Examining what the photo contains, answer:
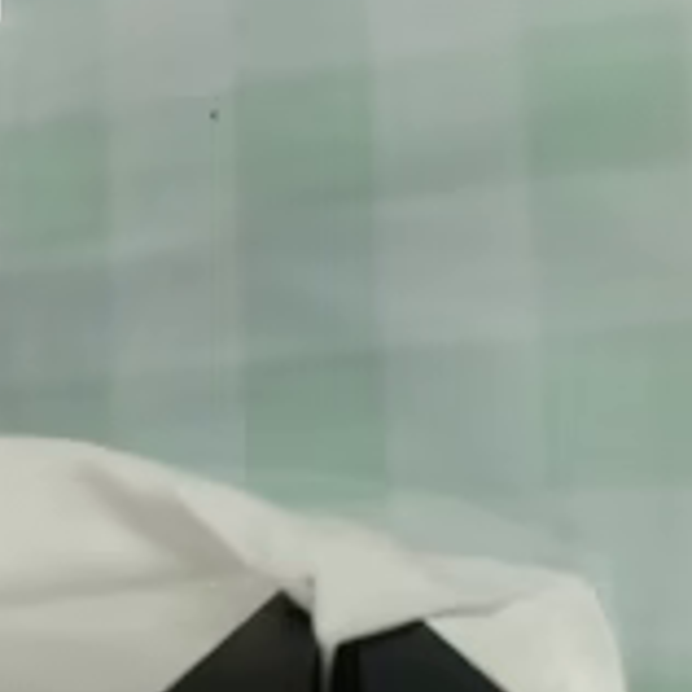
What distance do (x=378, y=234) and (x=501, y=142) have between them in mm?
39

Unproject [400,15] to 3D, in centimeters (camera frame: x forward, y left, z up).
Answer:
(27.6, -1.5, 8.9)

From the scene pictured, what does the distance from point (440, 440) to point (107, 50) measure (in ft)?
0.50

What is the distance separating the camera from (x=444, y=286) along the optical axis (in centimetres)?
26.2

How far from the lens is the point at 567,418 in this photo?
24.8cm

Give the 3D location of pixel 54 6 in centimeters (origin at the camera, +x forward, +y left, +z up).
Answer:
(30.8, 8.8, 10.3)

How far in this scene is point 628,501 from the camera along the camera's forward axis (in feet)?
0.79

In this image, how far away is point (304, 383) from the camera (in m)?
0.27

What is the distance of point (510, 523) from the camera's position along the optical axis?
24.8 cm

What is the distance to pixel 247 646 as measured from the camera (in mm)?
149

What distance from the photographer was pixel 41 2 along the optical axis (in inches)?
12.21

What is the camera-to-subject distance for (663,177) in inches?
9.88

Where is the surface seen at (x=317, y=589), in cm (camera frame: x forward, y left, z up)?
(17.9, 0.5, -4.4)

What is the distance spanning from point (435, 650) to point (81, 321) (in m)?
0.17

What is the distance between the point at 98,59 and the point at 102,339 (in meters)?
0.08

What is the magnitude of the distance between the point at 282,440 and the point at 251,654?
123 mm

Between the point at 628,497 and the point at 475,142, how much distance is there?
9.8 cm

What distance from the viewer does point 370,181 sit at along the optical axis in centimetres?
27.1
